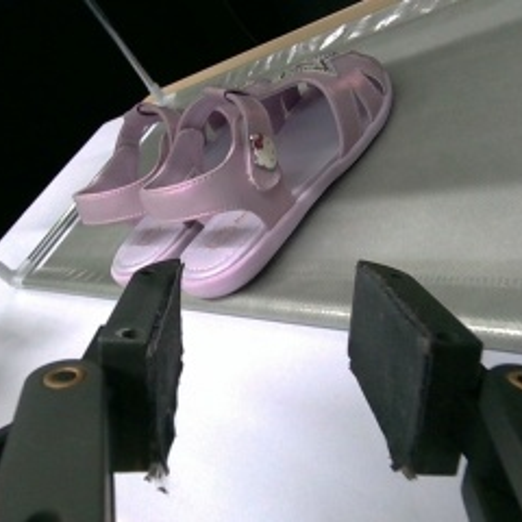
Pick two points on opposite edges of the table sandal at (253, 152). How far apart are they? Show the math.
Real span ≈ 8.0 cm
Edges: (196, 102), (312, 203)
Apparent span = √((312 − 196)² + (203 − 102)²) = 154 px
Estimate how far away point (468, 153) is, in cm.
20.1
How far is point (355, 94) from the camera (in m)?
0.245
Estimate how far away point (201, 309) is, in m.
0.242
